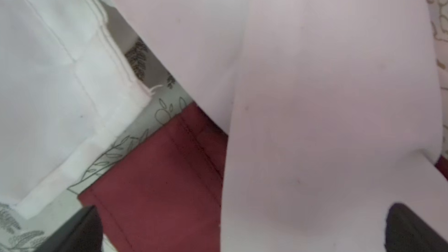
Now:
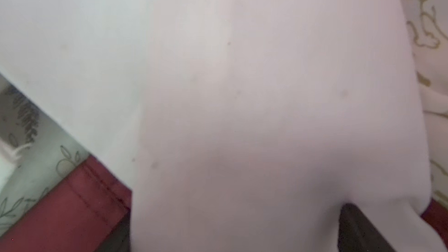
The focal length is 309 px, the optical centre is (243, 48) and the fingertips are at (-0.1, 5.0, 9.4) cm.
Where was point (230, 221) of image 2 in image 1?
[295, 153]
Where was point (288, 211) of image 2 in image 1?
[336, 150]
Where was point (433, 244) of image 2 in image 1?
[443, 190]
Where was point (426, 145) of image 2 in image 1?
[441, 112]
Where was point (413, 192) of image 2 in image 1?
[428, 146]
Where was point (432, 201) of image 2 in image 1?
[442, 157]
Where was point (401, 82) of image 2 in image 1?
[423, 63]
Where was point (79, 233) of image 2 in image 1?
[171, 165]
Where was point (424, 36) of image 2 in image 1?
[442, 33]
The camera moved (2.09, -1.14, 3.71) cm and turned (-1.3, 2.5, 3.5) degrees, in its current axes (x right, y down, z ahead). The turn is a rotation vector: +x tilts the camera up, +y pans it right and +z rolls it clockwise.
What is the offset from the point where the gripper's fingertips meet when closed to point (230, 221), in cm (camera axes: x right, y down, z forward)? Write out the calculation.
In image 1: (295, 153)
Lens distortion: small
Corrected for the turn = (295, 153) rotated by (1.3, -2.5, -3.5) degrees = (287, 142)
Shift in y = 142 − 221 = -79 px
Pixels from centre = 142 − 48 = 94 px
Depth = (focal length × move down − pixels from centre × move ahead) ÷ shift = (309 × (-1.14) − 94 × 3.71) ÷ (-79) = (-352.26 − 348.74) ÷ (-79) = -701 ÷ (-79) = 8.9 cm
Right of the camera ≈ -0.4 cm
Down from the camera ≈ 4.6 cm
Offset = (right, down, depth) − fingertips = (-0.4, 4.6, 8.9) − (-0.1, 5.0, 9.4) = (-0.3, -0.4, -0.5) cm
Between the fingers? yes
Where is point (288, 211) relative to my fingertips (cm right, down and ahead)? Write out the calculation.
In image 1: (336, 150)
Lens distortion: small
Corrected for the turn = (336, 150) rotated by (1.3, -2.5, -3.5) degrees = (327, 136)
Shift in y = 136 − 211 = -75 px
Pixels from centre = 136 − 48 = 88 px
Depth = (focal length × move down − pixels from centre × move ahead) ÷ shift = (309 × (-1.14) − 88 × 3.71) ÷ (-75) = (-352.26 − 326.48) ÷ (-75) = -678.74 ÷ (-75) = 9.0 cm
Right of the camera ≈ 1.3 cm
Down from the camera ≈ 4.5 cm
Offset = (right, down, depth) − fingertips = (1.3, 4.5, 9.0) − (-0.1, 5.0, 9.4) = (1.4, -0.5, -0.4) cm
Between the fingers? yes
